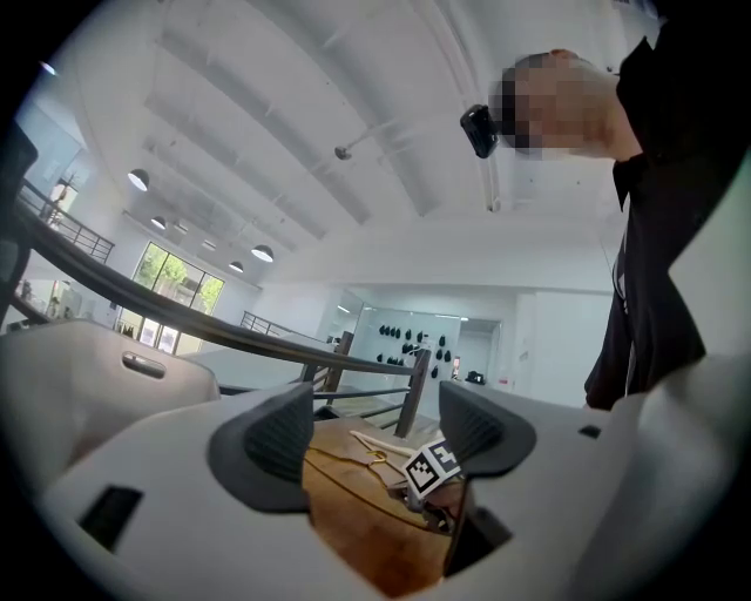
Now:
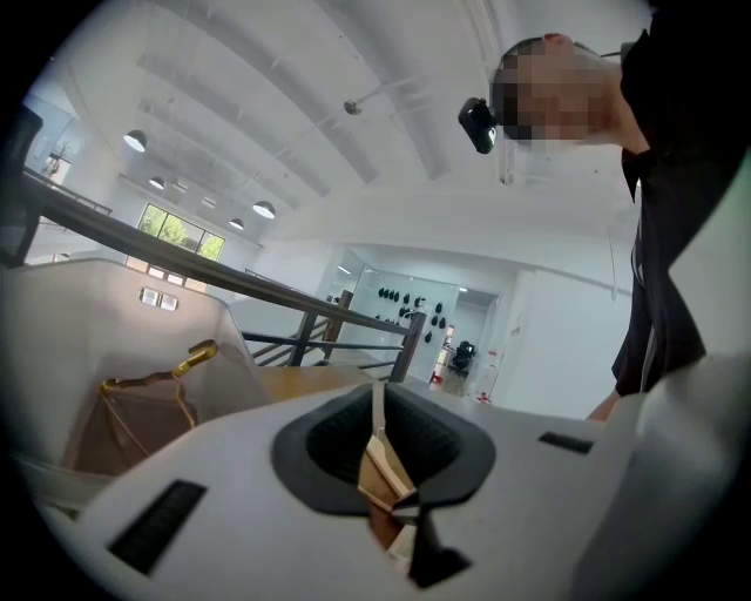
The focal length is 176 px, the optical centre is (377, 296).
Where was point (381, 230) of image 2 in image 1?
[378, 269]
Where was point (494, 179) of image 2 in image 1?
[482, 208]
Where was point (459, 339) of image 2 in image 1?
[466, 370]
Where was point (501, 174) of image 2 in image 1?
[488, 202]
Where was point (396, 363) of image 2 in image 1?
[403, 405]
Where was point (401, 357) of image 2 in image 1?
[409, 398]
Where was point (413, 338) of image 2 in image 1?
[420, 377]
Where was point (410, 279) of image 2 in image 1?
[410, 314]
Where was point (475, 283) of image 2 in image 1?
[476, 311]
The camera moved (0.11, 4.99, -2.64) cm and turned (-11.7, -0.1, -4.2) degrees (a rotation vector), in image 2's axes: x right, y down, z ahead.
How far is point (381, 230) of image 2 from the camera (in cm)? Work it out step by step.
Match in image 1: (378, 269)
Lens distortion: small
Without the rotation = (378, 269) rotated by (11.7, 0.1, 4.2) degrees = (382, 231)
Parallax in x = 382 − 381 = 1 px, too small to triangulate
Depth ≈ 285.1 cm
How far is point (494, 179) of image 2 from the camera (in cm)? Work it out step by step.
Match in image 1: (482, 208)
Lens distortion: too large to triangulate
Depth ≈ 202.1 cm
